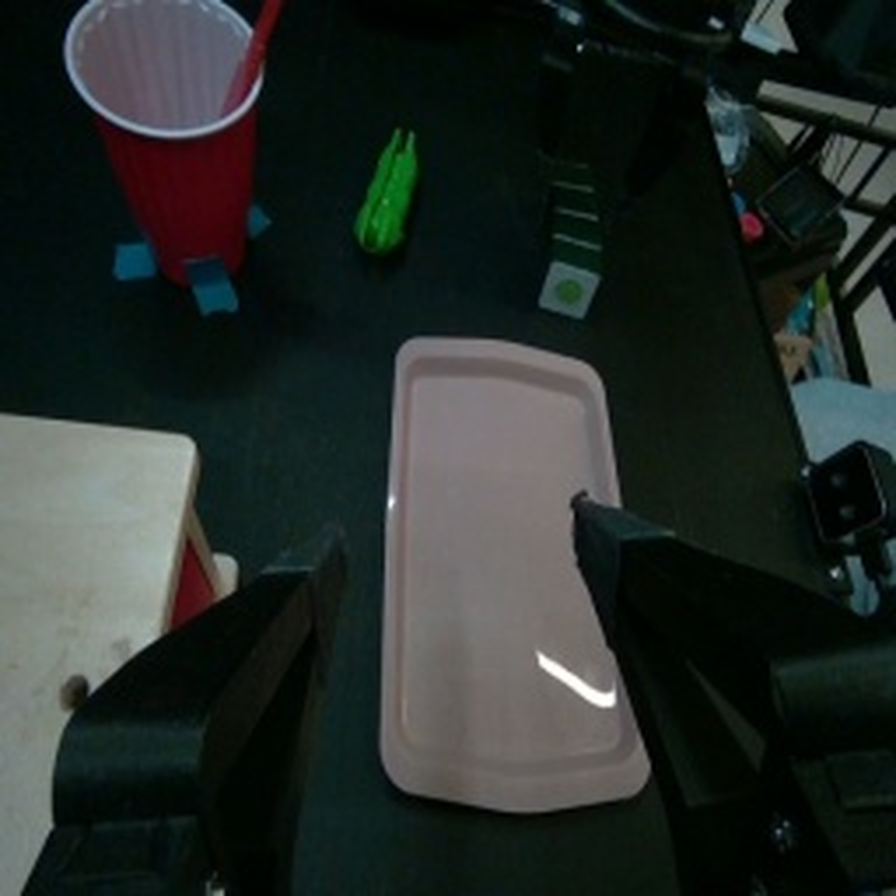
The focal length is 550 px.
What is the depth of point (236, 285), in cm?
38.5
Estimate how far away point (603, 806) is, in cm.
29.8
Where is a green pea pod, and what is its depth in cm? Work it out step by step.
Position in the image: (379, 222)
Endpoints: (374, 254), (401, 131)
Apparent size = sqrt((401 - 374)^2 + (254 - 131)^2) = 126 px
Physical size ≈ 8.8 cm
Distance from the camera = focal length * physical size / apparent size = 550 * 8.8 / 126 = 38.4 cm
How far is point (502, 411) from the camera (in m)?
0.379
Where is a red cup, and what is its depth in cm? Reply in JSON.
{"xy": [155, 75], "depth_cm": 33.6}
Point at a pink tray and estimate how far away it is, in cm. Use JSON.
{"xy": [502, 687], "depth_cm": 30.9}
